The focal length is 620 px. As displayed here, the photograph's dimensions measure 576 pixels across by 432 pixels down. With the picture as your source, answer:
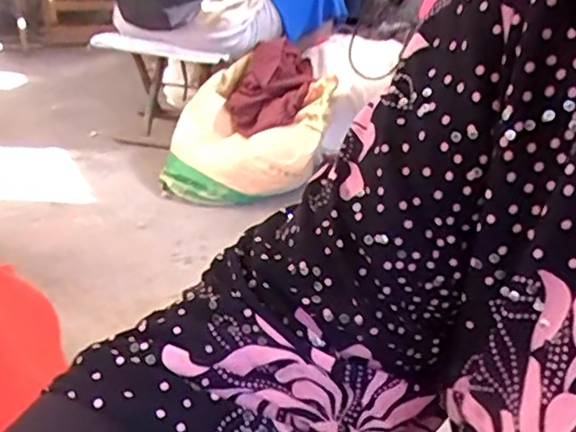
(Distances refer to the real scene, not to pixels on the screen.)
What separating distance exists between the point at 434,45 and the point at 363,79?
1.285 metres

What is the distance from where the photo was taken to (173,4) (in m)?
1.430

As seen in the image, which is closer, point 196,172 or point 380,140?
point 380,140

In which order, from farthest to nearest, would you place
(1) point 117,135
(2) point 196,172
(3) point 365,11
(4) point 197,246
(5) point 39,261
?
(3) point 365,11, (1) point 117,135, (2) point 196,172, (4) point 197,246, (5) point 39,261

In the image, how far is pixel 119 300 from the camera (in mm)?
1049

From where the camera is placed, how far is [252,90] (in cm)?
145.7

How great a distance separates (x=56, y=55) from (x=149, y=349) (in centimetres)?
204.1

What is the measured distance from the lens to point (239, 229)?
1341mm

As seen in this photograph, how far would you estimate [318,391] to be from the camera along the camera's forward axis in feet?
0.852

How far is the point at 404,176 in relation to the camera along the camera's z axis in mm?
236

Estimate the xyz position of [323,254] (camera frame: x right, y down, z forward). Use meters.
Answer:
(0.015, 0.016, 0.258)

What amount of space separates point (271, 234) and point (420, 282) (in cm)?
8.0

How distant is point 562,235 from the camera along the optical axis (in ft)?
0.651

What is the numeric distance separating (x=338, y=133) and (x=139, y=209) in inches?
19.12

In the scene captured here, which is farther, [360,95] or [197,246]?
[360,95]

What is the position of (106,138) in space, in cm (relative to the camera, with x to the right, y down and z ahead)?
(-51.0, -21.8, 173.1)

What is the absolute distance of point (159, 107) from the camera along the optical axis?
1720 millimetres

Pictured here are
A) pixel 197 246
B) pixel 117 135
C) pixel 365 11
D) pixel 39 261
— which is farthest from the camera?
pixel 365 11

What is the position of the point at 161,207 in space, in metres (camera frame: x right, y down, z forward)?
(-0.279, -0.019, 1.366)

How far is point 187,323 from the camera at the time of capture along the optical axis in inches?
10.20

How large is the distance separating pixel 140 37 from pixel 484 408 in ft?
4.909

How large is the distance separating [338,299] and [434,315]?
4.0 centimetres

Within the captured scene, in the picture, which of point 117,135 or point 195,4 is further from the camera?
point 117,135
